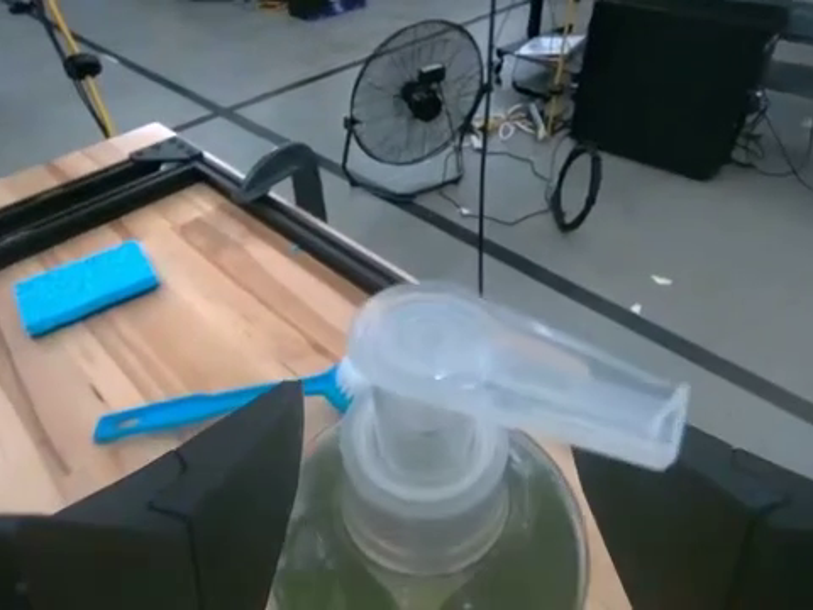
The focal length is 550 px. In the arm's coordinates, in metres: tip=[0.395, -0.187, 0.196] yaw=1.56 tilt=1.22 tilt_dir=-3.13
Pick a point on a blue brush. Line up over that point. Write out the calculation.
Blue brush: at (173, 414)
Where the gripper would land: below the picture
Offset right in the picture ≈ -0.160 m
Offset up in the picture ≈ 0.148 m
Picture right, in the arm's axes = (cos(yaw), sin(yaw)) = (cos(1.56), sin(1.56)) = (0.011, 1.000)
Picture up, in the arm's axes = (-sin(yaw), cos(yaw)) = (-1.000, 0.011)
Move = offset right × picture right + offset up × picture up = -0.160 × (0.011, 1.000) + 0.148 × (-1.000, 0.011) = (-0.150, -0.158) m
New position = tip + move = (0.395, -0.187) + (-0.150, -0.158) = (0.245, -0.345) m
Distance to move = √((-0.150)² + (-0.158)²) = 0.218 m
Lined up to begin with (within 0.02 m)? 0.218 ≥ 0.02, so no
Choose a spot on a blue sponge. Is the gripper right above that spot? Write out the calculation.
Blue sponge: at (100, 280)
Where the gripper would land: below the picture
Offset right in the picture ≈ -0.261 m
Offset up in the picture ≈ 0.285 m
Picture right, in the arm's axes = (cos(yaw), sin(yaw)) = (cos(1.56), sin(1.56)) = (0.011, 1.000)
Picture up, in the arm's axes = (-sin(yaw), cos(yaw)) = (-1.000, 0.011)
Move = offset right × picture right + offset up × picture up = -0.261 × (0.011, 1.000) + 0.285 × (-1.000, 0.011) = (-0.288, -0.258) m
New position = tip + move = (0.395, -0.187) + (-0.288, -0.258) = (0.107, -0.445) m
Distance to move = √((-0.288)² + (-0.258)²) = 0.387 m
Lined up (within 0.02 m)? 0.387 ≥ 0.02, so no
